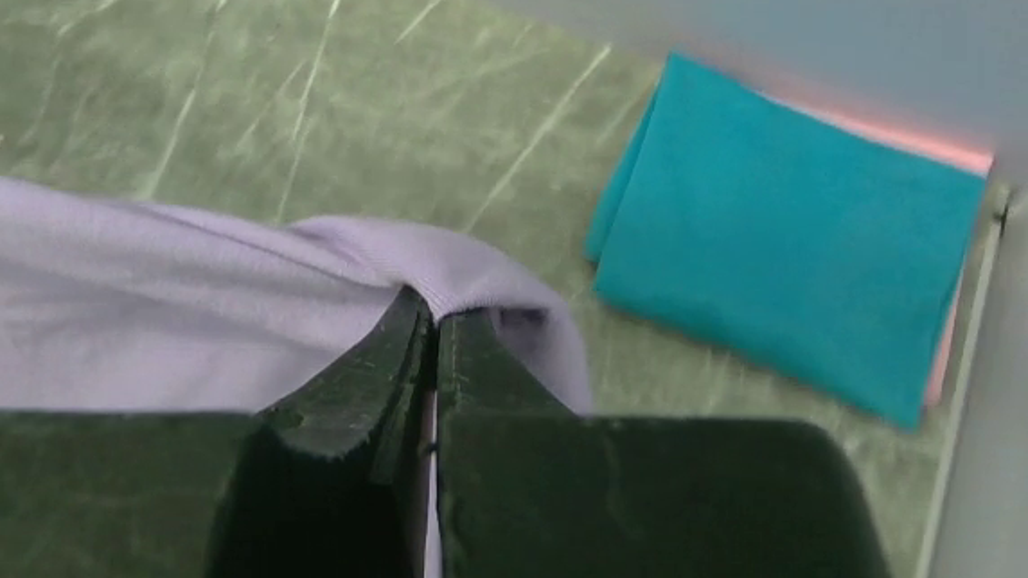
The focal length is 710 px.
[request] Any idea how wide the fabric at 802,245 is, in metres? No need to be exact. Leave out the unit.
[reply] 0.26
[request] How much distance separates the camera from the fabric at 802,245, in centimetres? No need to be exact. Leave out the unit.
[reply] 51
